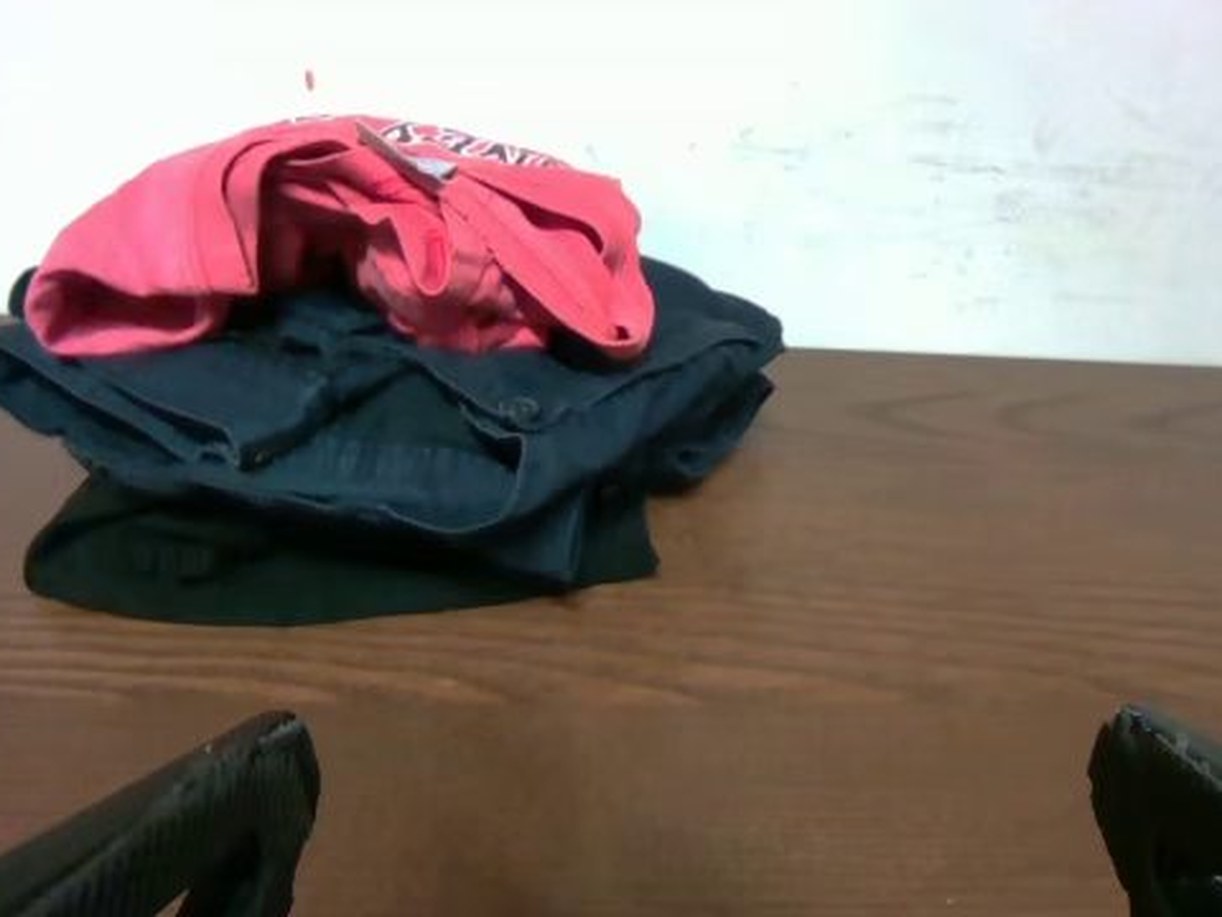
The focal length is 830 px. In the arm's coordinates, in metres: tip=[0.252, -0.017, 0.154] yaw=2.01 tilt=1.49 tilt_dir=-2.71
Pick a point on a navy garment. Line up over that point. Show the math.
Navy garment: pixel (299, 416)
Going straight down, the gripper lands: below the picture
Error right in the picture ≈ -0.139 m
Error up in the picture ≈ 0.196 m
Picture right, in the arm's axes = (cos(yaw), sin(yaw)) = (cos(2.01), sin(2.01)) = (-0.425, 0.905)
Picture up, in the arm's axes = (-sin(yaw), cos(yaw)) = (-0.905, -0.425)
Move = error right × picture right + error up × picture up = -0.139 × (-0.425, 0.905) + 0.196 × (-0.905, -0.425) = (-0.118, -0.209) m
Goal = tip + move = (0.252, -0.017) + (-0.118, -0.209) = (0.134, -0.226) m
Length of the move = √((-0.118)² + (-0.209)²) = 0.240 m
Lined up before the move (within 0.02 m)? 0.240 ≥ 0.02, so no
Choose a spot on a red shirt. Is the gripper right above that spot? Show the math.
Red shirt: pixel (474, 233)
Going straight down, the gripper lands: below the picture
Error right in the picture ≈ -0.086 m
Error up in the picture ≈ 0.243 m
Picture right, in the arm's axes = (cos(yaw), sin(yaw)) = (cos(2.01), sin(2.01)) = (-0.425, 0.905)
Picture up, in the arm's axes = (-sin(yaw), cos(yaw)) = (-0.905, -0.425)
Move = error right × picture right + error up × picture up = -0.086 × (-0.425, 0.905) + 0.243 × (-0.905, -0.425) = (-0.183, -0.181) m
Goal = tip + move = (0.252, -0.017) + (-0.183, -0.181) = (0.069, -0.198) m
Length of the move = √((-0.183)² + (-0.181)²) = 0.257 m
Lined up (within 0.02 m)? 0.257 ≥ 0.02, so no
